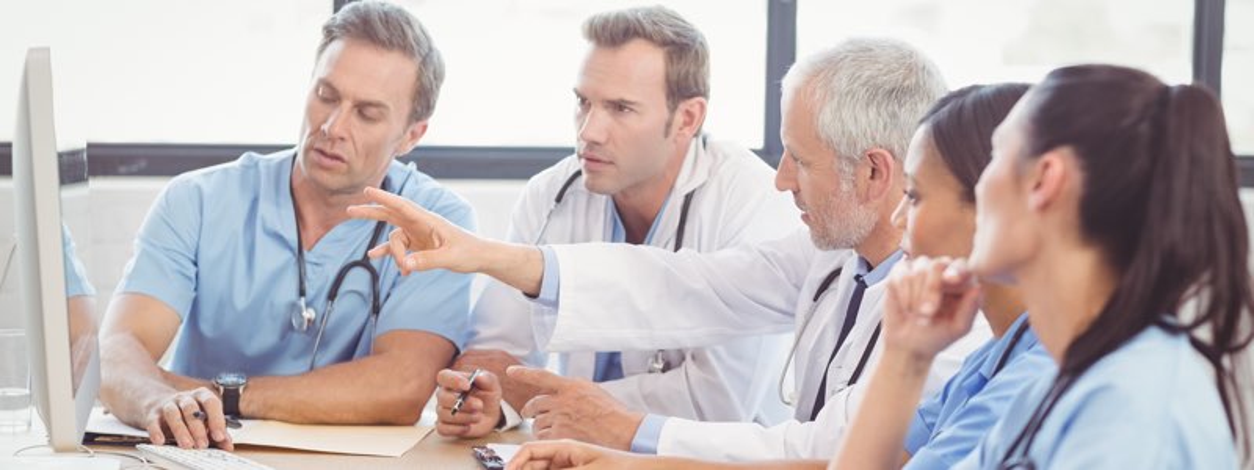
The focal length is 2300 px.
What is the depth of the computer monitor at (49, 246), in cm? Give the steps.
Opposite edges: (31, 47), (74, 452)
True size: about 36.7 cm
Size in pixels = sqrt((74 - 31)^2 + (452 - 47)^2) = 407 px
Depth = focal length * true size / size in pixels = 2300 * 36.7 / 407 = 207.4 cm
